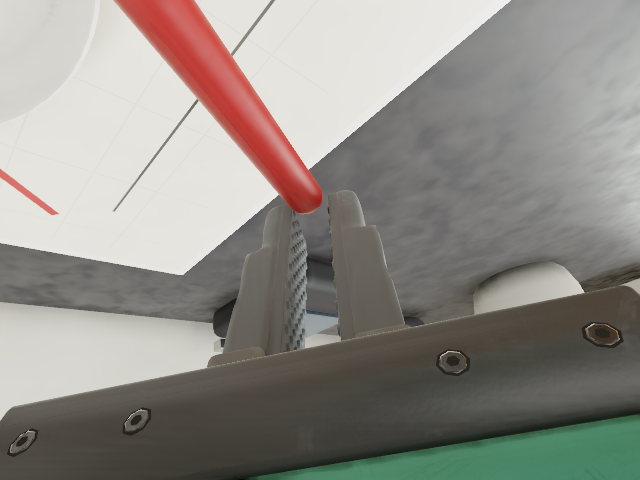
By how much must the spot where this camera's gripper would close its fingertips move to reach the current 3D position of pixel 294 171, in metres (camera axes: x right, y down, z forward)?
(-0.007, -0.013, -0.032)

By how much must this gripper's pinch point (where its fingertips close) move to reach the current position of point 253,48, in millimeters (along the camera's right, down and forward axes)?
(-45, -125, 120)

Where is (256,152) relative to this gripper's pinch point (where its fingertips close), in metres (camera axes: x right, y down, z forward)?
(-0.016, -0.017, -0.043)

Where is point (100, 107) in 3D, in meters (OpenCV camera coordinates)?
(-0.164, -0.099, 0.294)

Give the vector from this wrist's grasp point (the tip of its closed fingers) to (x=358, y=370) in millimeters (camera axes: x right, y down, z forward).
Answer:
(7, 28, -92)

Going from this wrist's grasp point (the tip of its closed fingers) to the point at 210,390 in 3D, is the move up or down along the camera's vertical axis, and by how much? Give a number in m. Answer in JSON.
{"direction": "down", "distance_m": 0.032}

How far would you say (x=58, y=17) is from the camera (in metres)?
0.198

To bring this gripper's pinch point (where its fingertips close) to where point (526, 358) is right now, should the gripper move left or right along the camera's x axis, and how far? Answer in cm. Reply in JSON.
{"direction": "right", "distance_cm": 3.0}

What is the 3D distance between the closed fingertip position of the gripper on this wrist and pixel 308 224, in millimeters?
365

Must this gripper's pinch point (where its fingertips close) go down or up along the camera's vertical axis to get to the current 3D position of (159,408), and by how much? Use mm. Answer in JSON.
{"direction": "down", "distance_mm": 35}

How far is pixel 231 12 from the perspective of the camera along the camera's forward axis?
249 mm

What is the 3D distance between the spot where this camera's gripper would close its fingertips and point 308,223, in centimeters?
36.3

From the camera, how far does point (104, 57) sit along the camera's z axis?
261 millimetres

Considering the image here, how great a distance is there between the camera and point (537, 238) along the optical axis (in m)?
0.681

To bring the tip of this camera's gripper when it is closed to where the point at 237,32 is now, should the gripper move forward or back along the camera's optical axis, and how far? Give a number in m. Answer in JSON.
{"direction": "forward", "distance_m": 0.109}

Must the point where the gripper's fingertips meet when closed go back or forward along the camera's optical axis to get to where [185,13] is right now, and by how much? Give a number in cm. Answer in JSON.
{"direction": "back", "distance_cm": 7.5}

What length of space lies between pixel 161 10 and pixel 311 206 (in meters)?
0.074

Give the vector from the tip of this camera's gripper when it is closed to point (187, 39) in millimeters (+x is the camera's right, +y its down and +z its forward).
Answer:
(-26, -33, -72)
